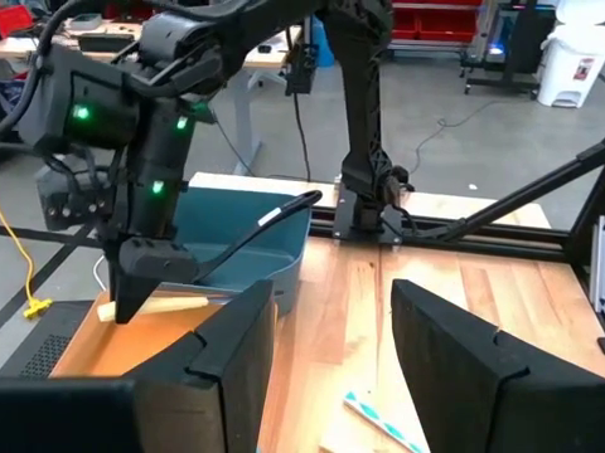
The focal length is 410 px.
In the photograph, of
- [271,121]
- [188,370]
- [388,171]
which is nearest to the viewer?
[188,370]

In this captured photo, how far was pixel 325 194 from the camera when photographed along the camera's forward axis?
887 millimetres

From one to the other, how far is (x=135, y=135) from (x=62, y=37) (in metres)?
2.397

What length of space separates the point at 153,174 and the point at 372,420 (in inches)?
14.98

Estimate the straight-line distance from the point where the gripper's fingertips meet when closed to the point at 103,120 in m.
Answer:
0.266

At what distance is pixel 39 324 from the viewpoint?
81.4 cm

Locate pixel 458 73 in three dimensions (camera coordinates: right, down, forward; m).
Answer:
(1.597, -1.572, 4.203)

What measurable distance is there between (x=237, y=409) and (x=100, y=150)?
304mm

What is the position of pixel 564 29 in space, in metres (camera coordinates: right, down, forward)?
(2.156, -1.626, 3.373)

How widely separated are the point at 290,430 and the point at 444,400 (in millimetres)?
465

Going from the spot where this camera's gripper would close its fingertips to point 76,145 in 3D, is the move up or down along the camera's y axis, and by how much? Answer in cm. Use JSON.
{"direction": "up", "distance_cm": 8.1}

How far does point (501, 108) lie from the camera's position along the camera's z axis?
3.508 meters

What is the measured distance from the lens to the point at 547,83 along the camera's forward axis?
11.459ft

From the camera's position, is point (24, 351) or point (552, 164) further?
point (552, 164)

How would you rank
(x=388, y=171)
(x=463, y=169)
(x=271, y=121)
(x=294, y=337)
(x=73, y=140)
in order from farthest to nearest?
(x=271, y=121)
(x=463, y=169)
(x=388, y=171)
(x=294, y=337)
(x=73, y=140)

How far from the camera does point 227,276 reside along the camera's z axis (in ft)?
2.259

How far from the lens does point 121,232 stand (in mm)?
345

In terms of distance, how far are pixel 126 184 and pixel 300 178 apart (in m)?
2.324

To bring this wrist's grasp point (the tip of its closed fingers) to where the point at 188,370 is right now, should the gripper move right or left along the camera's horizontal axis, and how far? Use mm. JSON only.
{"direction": "left", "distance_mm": 26}

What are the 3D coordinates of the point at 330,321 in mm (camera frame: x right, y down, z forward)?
(43, 144, 618)

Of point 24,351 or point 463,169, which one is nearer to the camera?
point 24,351

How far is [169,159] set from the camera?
1.135 feet

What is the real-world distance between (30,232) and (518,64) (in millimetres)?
3979

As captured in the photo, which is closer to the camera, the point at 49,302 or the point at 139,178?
the point at 139,178

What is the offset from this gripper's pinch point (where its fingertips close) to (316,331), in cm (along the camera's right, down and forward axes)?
(1.3, 13.6, 49.3)

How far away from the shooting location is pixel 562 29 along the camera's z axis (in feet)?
11.078

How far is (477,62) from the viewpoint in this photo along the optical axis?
385.4 cm
